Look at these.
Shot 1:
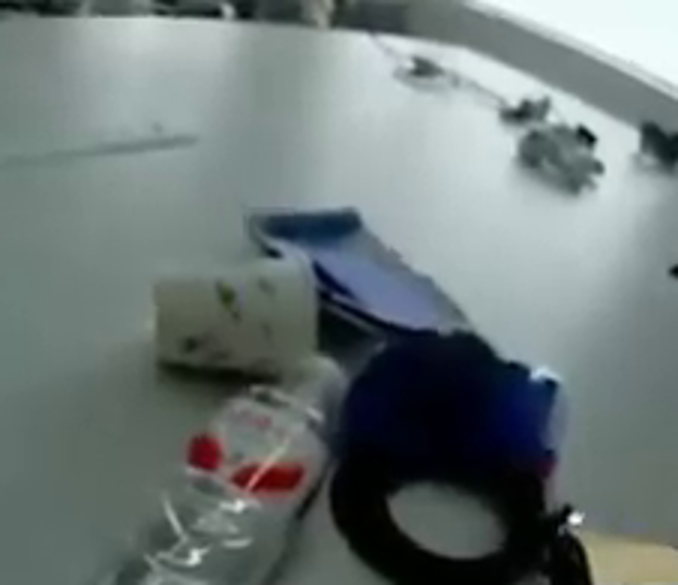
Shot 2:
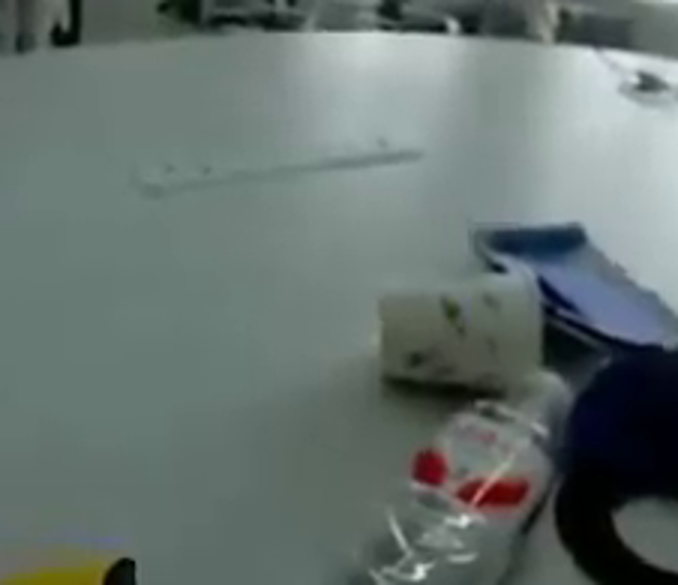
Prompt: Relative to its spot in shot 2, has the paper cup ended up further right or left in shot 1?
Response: left

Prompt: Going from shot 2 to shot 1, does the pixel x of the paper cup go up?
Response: no

